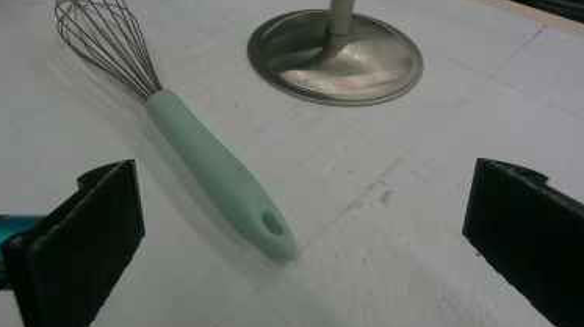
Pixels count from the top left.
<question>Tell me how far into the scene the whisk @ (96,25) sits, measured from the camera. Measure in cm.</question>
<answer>31.5 centimetres</answer>
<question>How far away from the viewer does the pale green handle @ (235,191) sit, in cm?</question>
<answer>16.8 centimetres</answer>
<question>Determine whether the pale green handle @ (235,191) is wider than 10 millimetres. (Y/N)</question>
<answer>Y</answer>
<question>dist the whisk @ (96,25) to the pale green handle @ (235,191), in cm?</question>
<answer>24.8 centimetres</answer>
